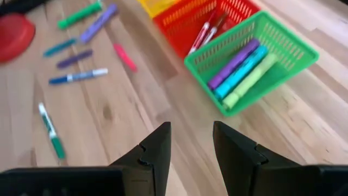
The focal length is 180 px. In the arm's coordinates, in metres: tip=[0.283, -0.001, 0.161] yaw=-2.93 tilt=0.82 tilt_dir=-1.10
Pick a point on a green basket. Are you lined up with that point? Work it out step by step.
Green basket: at (288, 46)
Spot straight below the gripper: (214, 156)
Offset right in the image ≈ 0.124 m
Offset up in the image ≈ 0.150 m
Image right, in the arm's axes = (cos(yaw), sin(yaw)) = (cos(-2.93), sin(-2.93)) = (-0.978, -0.210)
Image up, in the arm's axes = (-sin(yaw), cos(yaw)) = (0.210, -0.978)
Move = offset right × image right + offset up × image up = 0.124 × (-0.978, -0.210) + 0.150 × (0.210, -0.978) = (-0.090, -0.173) m
Target = tip + move = (0.283, -0.001) + (-0.090, -0.173) = (0.193, -0.174) m
Length of the move = √((-0.090)² + (-0.173)²) = 0.195 m
Lined up (within 0.02 m)? 0.195 ≥ 0.02, so no
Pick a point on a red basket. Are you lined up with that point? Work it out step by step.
Red basket: at (182, 24)
Spot straight below the gripper: (214, 156)
Offset right in the image ≈ -0.041 m
Offset up in the image ≈ 0.251 m
Image right, in the arm's axes = (cos(yaw), sin(yaw)) = (cos(-2.93), sin(-2.93)) = (-0.978, -0.210)
Image up, in the arm's axes = (-sin(yaw), cos(yaw)) = (0.210, -0.978)
Move = offset right × image right + offset up × image up = -0.041 × (-0.978, -0.210) + 0.251 × (0.210, -0.978) = (0.093, -0.237) m
Target = tip + move = (0.283, -0.001) + (0.093, -0.237) = (0.376, -0.238) m
Length of the move = √(0.093² + (-0.237)²) = 0.255 m
Lined up (within 0.02 m)? 0.255 ≥ 0.02, so no
